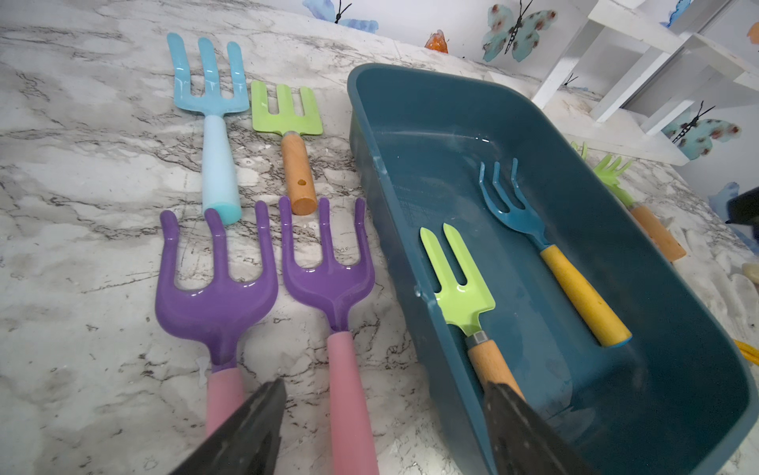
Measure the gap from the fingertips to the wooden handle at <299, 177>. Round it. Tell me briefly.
The fingertips are 18 cm from the wooden handle at <299, 177>.
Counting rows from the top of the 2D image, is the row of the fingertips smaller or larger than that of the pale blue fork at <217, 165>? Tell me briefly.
The row number is larger for the fingertips.
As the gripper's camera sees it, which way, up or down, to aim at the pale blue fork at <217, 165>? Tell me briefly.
Shift up, then it points at the pale blue fork at <217, 165>.
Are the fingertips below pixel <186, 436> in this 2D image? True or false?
False.
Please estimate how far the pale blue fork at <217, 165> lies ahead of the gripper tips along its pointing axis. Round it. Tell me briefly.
About 15 cm, forward only.
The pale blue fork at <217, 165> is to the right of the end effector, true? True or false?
false
